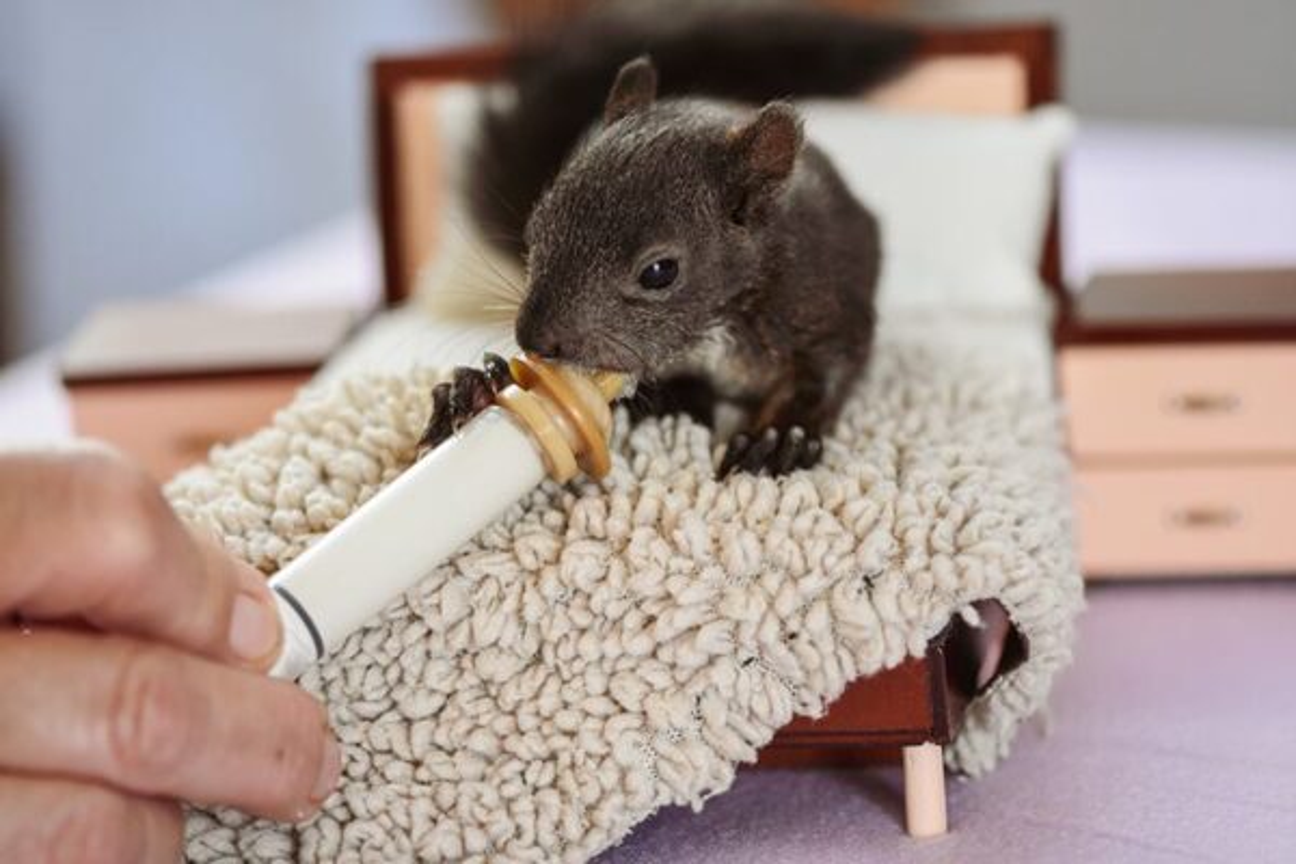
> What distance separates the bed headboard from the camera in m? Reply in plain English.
The camera depth at the bed headboard is 0.570 meters.
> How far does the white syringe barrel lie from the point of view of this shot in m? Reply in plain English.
The white syringe barrel sits 0.365 meters from the camera.
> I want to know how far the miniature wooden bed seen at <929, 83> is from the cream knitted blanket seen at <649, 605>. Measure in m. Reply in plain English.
Between the miniature wooden bed seen at <929, 83> and the cream knitted blanket seen at <649, 605>, the distance is 0.225 meters.
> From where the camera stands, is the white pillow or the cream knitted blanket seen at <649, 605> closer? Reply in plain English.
When the white pillow and the cream knitted blanket seen at <649, 605> are compared by distance to the camera, the closer is the cream knitted blanket.
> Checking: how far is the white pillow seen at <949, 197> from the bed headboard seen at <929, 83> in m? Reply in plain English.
The white pillow seen at <949, 197> and the bed headboard seen at <929, 83> are 0.034 meters apart.
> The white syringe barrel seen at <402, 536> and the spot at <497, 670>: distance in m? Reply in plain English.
A string stretched from the white syringe barrel seen at <402, 536> to the spot at <497, 670> would measure 0.023 meters.
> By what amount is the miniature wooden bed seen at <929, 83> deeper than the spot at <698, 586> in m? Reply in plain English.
Taking the spot at <698, 586> as the reference, the miniature wooden bed seen at <929, 83> is farther away by 0.198 meters.
